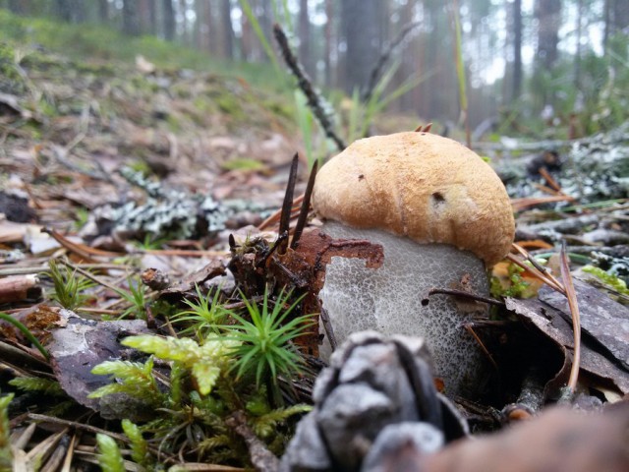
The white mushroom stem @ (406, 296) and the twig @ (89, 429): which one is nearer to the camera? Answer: the twig
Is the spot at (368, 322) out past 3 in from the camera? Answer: yes
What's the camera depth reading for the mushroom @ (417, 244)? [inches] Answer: around 6.6 in
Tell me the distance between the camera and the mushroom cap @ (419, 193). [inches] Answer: around 6.3 in
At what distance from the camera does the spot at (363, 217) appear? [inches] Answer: around 6.5 in
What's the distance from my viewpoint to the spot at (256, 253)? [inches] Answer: around 7.0 in
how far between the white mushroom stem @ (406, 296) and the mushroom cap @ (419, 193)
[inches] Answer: around 1.3 in
